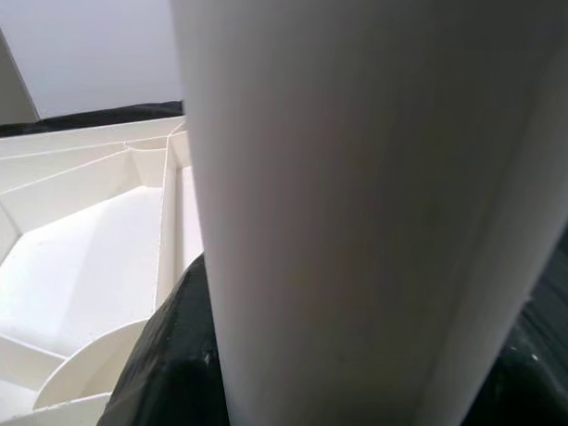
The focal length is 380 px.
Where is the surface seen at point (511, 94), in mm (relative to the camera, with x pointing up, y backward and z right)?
(13, -42, 26)

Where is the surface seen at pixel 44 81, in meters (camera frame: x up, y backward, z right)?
(0.165, -0.467, -0.301)

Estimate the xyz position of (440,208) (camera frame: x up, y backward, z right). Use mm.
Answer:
(1, -48, 20)

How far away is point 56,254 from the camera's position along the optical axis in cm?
23.3

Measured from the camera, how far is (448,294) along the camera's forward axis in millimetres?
54

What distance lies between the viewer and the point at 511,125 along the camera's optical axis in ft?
0.143

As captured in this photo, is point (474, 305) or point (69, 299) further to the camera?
point (69, 299)

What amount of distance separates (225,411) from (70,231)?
0.231 metres

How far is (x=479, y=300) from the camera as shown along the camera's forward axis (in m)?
0.056

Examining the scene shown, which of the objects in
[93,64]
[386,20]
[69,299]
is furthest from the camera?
[93,64]

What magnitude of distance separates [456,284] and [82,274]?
0.711 ft

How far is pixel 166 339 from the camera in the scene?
6.0cm

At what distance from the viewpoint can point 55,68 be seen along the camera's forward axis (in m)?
0.461

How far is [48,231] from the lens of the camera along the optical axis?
25.2 cm

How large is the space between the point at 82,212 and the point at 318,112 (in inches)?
10.43

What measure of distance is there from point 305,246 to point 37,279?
0.723 ft

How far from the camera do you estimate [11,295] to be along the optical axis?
0.205 m

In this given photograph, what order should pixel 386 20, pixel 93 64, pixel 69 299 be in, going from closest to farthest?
1. pixel 386 20
2. pixel 69 299
3. pixel 93 64

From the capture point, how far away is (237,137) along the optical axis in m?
0.050

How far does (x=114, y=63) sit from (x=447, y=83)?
1.662 feet

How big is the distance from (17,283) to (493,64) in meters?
0.251

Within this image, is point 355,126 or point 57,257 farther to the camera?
point 57,257

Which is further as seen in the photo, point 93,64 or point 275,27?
point 93,64
